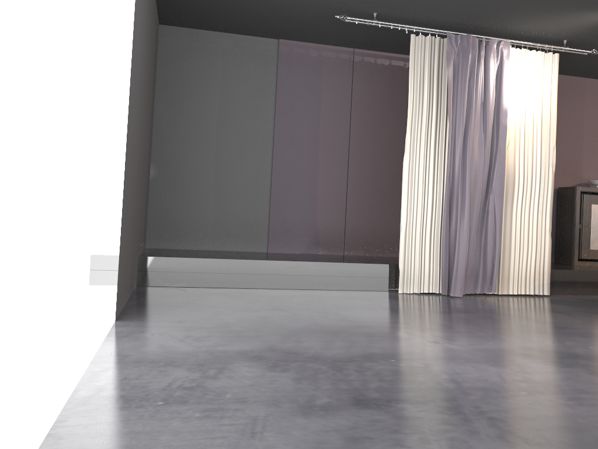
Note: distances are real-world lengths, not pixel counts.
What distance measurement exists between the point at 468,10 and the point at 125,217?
3993mm

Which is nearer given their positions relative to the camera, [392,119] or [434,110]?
[434,110]

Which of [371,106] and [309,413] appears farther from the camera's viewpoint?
[371,106]

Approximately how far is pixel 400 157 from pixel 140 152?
3.53 metres

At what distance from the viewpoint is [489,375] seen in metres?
2.76

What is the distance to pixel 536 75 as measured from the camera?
19.8 ft

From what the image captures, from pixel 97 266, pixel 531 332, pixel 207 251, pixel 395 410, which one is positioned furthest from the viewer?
pixel 207 251

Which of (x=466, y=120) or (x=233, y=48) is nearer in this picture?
(x=466, y=120)

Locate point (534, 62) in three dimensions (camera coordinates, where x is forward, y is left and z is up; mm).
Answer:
(6022, -2736, 1582)

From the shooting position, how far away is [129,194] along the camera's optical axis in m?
4.05

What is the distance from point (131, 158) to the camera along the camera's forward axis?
398 centimetres

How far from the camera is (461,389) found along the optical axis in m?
2.50

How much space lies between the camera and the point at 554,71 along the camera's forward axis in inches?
240

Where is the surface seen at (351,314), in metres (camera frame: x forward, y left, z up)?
(4.28, -0.44, -0.95)

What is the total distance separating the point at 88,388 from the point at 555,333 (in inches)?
131

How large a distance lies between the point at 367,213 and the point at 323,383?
4409 mm

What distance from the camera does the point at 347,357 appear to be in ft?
9.70

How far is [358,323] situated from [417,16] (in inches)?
136

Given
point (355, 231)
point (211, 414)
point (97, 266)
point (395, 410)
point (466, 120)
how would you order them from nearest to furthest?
point (211, 414) < point (395, 410) < point (97, 266) < point (466, 120) < point (355, 231)

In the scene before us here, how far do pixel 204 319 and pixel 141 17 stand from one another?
2.41m

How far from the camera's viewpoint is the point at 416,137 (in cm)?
567

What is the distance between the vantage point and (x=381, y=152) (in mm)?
6822

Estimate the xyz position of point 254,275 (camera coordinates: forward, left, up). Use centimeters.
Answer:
(542, 47, -80)
